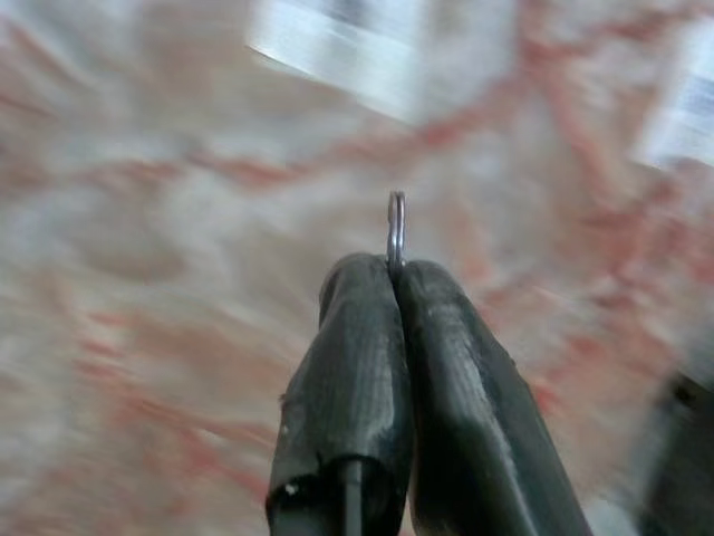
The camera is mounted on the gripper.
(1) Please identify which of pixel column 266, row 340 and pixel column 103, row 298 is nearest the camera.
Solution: pixel column 103, row 298
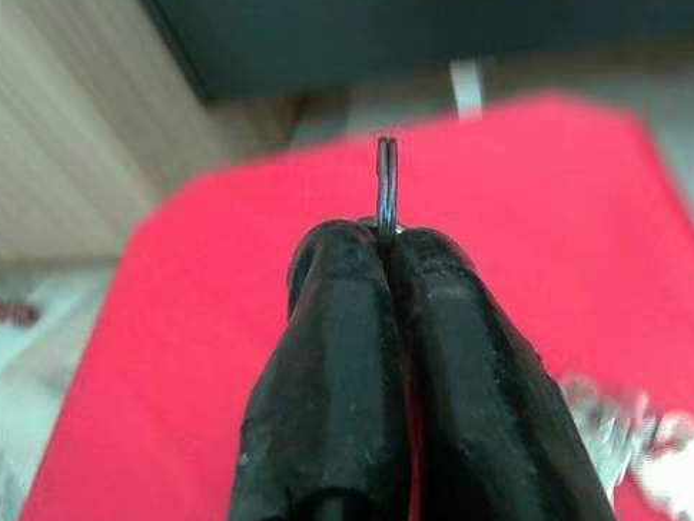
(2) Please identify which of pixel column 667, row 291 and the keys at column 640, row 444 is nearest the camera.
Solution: keys at column 640, row 444
